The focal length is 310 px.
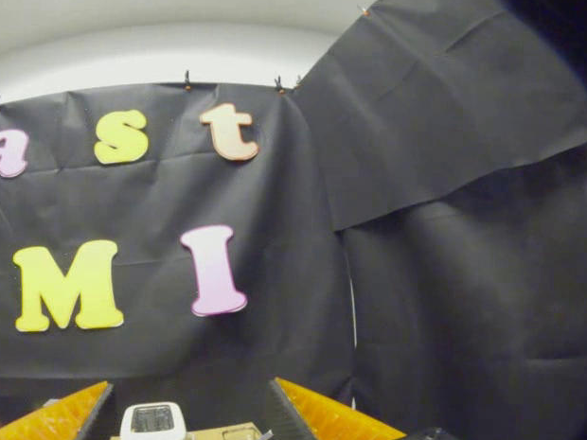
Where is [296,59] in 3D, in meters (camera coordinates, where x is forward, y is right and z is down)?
(1.540, 0.121, -1.042)

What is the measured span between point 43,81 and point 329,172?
51.09 inches

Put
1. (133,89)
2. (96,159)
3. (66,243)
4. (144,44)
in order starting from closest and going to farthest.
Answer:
(66,243), (96,159), (133,89), (144,44)

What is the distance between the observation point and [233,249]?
92.8 centimetres

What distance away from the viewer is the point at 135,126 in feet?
3.235

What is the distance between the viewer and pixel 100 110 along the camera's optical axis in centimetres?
95.8

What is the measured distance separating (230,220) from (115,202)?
383mm

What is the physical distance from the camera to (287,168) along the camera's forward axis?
1135mm

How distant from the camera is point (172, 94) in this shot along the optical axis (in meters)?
1.114

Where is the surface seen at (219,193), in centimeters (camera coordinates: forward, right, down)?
(100.8, -24.6, -10.3)

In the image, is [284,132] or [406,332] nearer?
[406,332]

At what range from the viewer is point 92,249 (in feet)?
2.549

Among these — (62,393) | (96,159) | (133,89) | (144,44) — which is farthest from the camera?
(144,44)

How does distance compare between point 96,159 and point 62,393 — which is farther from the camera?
point 96,159

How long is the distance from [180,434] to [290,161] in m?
1.037

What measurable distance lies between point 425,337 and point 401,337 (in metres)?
0.093

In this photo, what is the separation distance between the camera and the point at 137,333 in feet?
2.395

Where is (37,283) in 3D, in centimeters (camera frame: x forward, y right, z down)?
(65.4, -75.5, 19.9)

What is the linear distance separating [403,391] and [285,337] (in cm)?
43.2

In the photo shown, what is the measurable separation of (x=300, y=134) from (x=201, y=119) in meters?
0.400

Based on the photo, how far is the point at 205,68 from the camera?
1.263m

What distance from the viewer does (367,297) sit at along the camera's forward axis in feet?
3.060
